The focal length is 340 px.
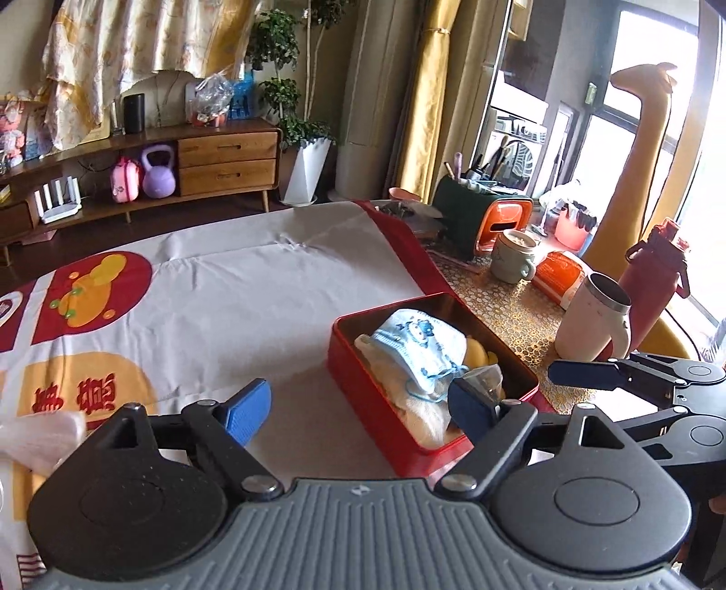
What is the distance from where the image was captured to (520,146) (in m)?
1.88

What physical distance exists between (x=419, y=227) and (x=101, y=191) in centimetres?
177.4

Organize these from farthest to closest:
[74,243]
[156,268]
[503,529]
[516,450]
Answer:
[74,243], [156,268], [516,450], [503,529]

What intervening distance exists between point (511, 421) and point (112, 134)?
2.02m

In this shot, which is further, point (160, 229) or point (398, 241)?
point (160, 229)

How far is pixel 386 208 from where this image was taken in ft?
2.13

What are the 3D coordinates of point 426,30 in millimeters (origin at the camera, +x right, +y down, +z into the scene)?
(332, -1354, 1266)

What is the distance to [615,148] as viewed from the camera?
6.729 feet

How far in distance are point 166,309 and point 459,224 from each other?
542mm

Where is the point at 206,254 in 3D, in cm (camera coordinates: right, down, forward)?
(-26.3, -8.3, 54.1)

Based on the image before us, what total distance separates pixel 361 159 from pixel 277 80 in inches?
26.02

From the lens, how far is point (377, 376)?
13.14 inches

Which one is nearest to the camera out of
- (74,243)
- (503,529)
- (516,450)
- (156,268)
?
(503,529)

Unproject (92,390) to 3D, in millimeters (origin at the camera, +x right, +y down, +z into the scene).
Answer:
(-315, 104, 300)

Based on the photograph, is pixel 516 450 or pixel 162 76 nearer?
pixel 516 450

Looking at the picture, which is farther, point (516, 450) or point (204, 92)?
point (204, 92)

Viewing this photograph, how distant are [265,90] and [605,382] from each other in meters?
1.93

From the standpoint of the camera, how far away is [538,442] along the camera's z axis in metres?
0.08

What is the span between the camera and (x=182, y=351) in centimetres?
37.7

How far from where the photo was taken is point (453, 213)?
64.6 centimetres

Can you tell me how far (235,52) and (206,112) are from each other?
35.8cm

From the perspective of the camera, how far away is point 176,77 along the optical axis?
4.349 ft

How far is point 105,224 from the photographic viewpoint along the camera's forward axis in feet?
4.68
